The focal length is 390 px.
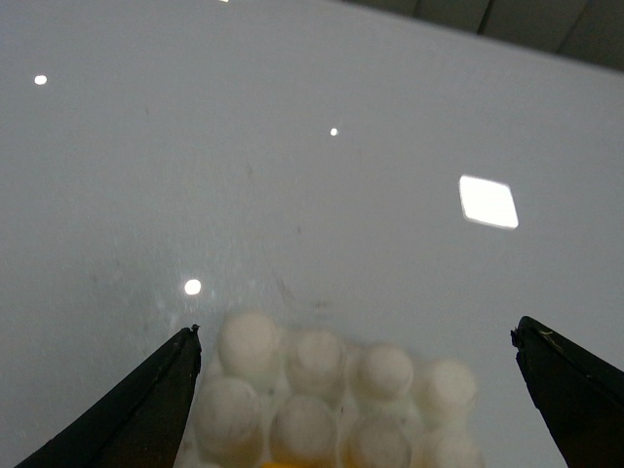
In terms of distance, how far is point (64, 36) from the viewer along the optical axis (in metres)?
0.334

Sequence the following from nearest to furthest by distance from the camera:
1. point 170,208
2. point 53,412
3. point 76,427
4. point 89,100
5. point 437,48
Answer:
1. point 76,427
2. point 53,412
3. point 170,208
4. point 89,100
5. point 437,48

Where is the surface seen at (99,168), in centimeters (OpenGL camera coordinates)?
(-13.7, 4.6, -25.0)

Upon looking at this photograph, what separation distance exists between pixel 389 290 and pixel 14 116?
0.277 metres

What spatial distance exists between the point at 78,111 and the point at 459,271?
0.946 ft

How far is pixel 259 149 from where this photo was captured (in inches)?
11.35

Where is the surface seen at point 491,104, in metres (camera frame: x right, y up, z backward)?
(0.187, 0.140, -0.401)

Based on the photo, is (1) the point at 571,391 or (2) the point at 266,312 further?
(2) the point at 266,312

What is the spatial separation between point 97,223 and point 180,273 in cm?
5.9

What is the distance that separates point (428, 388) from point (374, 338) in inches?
1.72

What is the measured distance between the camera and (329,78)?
371 mm

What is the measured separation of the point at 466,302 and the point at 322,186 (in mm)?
122

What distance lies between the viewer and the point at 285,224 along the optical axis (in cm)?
24.8

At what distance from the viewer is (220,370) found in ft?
0.606

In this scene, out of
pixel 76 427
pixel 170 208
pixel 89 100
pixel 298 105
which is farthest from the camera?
pixel 298 105

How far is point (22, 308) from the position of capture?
187 millimetres

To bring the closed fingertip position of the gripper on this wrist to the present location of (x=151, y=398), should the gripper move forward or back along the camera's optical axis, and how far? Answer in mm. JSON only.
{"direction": "back", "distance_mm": 29}

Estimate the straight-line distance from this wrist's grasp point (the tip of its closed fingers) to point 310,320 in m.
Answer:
0.110

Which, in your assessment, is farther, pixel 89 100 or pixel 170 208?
pixel 89 100

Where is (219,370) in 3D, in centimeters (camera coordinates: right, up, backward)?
(-4.4, -6.2, -18.5)

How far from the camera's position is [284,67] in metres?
0.369

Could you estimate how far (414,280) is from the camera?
9.41 inches

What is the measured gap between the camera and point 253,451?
150 mm

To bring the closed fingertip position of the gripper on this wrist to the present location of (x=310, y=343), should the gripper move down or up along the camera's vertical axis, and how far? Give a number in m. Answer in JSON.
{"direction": "down", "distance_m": 0.026}

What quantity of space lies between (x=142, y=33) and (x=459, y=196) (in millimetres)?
320

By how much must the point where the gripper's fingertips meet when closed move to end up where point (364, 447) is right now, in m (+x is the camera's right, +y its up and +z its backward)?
(0.012, -0.060, -0.050)
